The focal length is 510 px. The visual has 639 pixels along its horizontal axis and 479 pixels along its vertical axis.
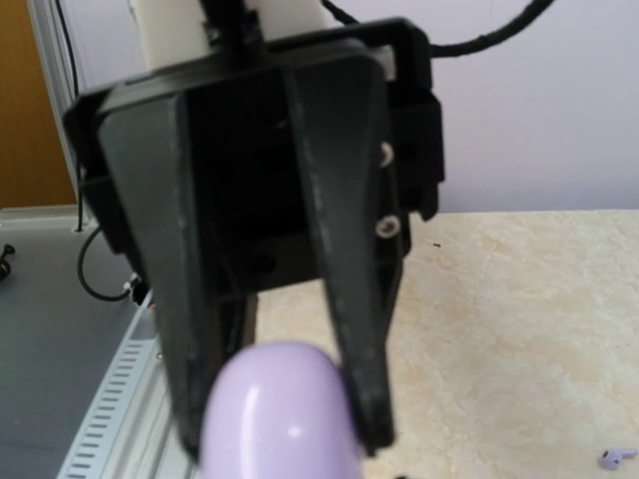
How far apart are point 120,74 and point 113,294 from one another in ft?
1.059

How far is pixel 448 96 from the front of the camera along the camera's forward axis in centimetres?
69.1

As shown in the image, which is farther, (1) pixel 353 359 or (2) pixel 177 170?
(2) pixel 177 170

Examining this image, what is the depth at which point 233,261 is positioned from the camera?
0.134 meters

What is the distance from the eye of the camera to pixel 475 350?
483 millimetres

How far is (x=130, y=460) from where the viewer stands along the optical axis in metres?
0.391

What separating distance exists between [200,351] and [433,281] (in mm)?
533

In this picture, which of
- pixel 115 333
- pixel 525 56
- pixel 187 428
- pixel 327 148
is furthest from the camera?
pixel 525 56

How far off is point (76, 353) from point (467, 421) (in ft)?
1.311

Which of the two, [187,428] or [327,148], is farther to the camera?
[327,148]

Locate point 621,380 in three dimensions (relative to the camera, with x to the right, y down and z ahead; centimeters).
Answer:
(29.0, 13.3, 42.8)

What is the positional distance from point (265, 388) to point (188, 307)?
24 mm

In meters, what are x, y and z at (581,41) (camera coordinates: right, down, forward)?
(0.375, -0.278, 0.639)

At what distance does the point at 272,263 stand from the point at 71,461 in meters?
0.360

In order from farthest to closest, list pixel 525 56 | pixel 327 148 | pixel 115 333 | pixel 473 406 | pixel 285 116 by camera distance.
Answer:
pixel 525 56
pixel 115 333
pixel 473 406
pixel 285 116
pixel 327 148

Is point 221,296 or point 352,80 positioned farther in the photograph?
point 221,296

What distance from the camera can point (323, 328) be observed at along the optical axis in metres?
0.529

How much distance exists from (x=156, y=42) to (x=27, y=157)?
1.128m

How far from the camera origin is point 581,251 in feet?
2.027

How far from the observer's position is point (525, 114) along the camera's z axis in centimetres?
69.8

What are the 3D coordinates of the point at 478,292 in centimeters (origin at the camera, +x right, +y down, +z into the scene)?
(18.7, 6.0, 56.2)

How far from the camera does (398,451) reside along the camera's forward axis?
390 mm

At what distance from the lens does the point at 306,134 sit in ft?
0.319
